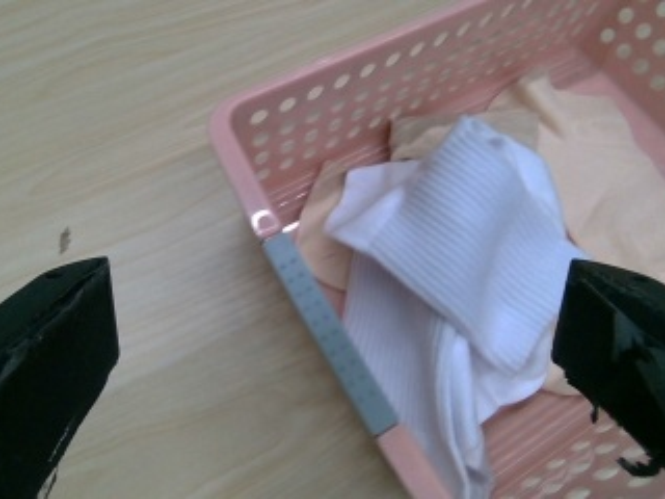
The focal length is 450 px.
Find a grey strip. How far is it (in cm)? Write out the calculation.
Pixel: (304, 290)
Opposite edges: (272, 237), (386, 430)
Size in the image = √((386 − 272)² + (430 − 237)²) = 224 px
True size ≈ 7.8 cm
Distance = focal length × true size / size in the image = 450 × 7.8 / 224 = 15.7 cm
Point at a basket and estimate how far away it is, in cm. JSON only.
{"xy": [618, 50], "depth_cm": 29.9}
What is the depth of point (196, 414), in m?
0.227
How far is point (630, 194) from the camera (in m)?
0.275
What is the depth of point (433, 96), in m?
0.279
